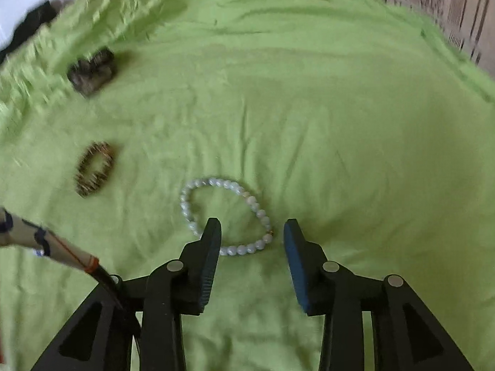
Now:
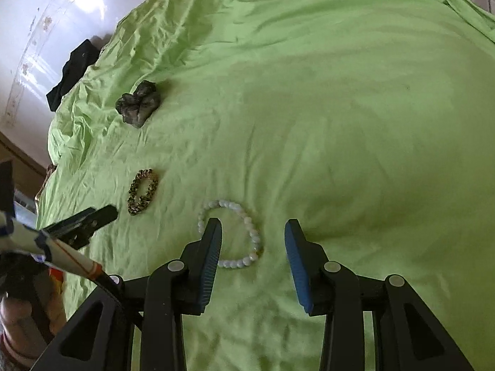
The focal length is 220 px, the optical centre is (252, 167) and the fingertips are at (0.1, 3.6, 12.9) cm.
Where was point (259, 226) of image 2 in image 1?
[266, 207]
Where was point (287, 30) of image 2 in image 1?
[272, 23]
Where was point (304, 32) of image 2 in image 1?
[289, 29]
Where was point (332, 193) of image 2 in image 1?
[343, 175]
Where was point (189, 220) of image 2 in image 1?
[166, 201]
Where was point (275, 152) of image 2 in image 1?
[275, 132]
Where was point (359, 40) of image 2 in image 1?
[346, 47]
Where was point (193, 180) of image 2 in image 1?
[167, 157]
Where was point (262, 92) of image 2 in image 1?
[248, 75]
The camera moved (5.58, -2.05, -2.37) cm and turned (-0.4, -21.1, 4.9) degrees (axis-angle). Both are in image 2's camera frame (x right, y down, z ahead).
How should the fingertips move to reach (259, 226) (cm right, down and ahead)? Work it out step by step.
In image 1: (266, 207)
Lens distortion: small
Corrected for the turn = (266, 207) rotated by (0.4, 21.1, -4.9) degrees = (357, 204)
Parallax in x = 357 − 259 = 98 px
Pixels from centre = 357 − 252 = 105 px
Depth = (focal length × move right − pixels from centre × move ahead) / parallax = (220 × 5.58 − 105 × (-2.37)) / 98 = (1227.6 − (-248.85)) / 98 = 1476.45 / 98 = 15.1 cm
Right of the camera ≈ 0.5 cm
Down from the camera ≈ 4.2 cm
Offset = (right, down, depth) − fingertips = (0.5, 4.2, 15.1) − (0.1, 3.6, 12.9) = (0.4, 0.6, 2.2) cm
If I closed now, would that point be between the fingertips? no
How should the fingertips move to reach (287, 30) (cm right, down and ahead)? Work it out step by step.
In image 1: (272, 23)
Lens distortion: large, but it has little effect on this depth
Corrected for the turn = (272, 23) rotated by (0.4, 21.1, -4.9) degrees = (346, 1)
Parallax in x = 346 − 287 = 59 px
Pixels from centre = 346 − 252 = 94 px
Depth = (focal length × move right − pixels from centre × move ahead) / parallax = (220 × 5.58 − 94 × (-2.37)) / 59 = (1227.6 − (-222.78)) / 59 = 1450.38 / 59 = 24.6 cm
Right of the camera ≈ 4.6 cm
Down from the camera ≈ -18.2 cm
Offset = (right, down, depth) − fingertips = (4.6, -18.2, 24.6) − (0.1, 3.6, 12.9) = (4.5, -21.8, 11.7) cm
If I closed now, would that point be between the fingertips? no
